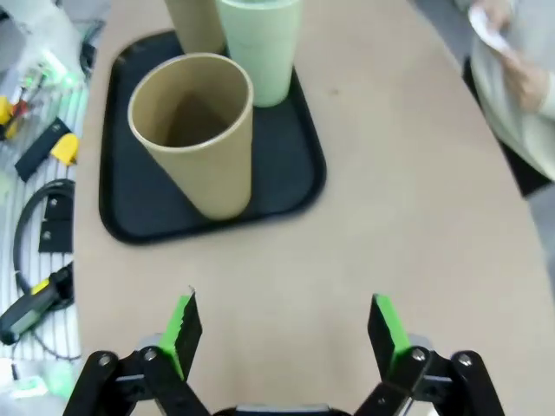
Q1. Find which of point [479, 169] and point [290, 296] lies farther from the camera. Answer in a sentence.
A1. I think point [479, 169].

Q2. distance from camera to point [238, 58]? A rough figure will do. Tell me briefly.
A2. Looks like 0.29 m.

Q3. Let me know the depth of point [38, 94]. A rough figure will do. Answer in a sentence.
A3. I'd estimate 0.54 m.

